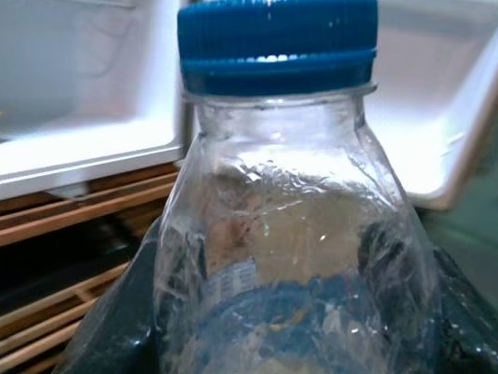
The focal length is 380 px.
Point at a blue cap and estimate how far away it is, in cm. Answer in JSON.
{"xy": [276, 36], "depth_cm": 5.8}
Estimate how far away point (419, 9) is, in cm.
40.9
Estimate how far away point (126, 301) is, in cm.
6.4
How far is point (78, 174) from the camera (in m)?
0.48
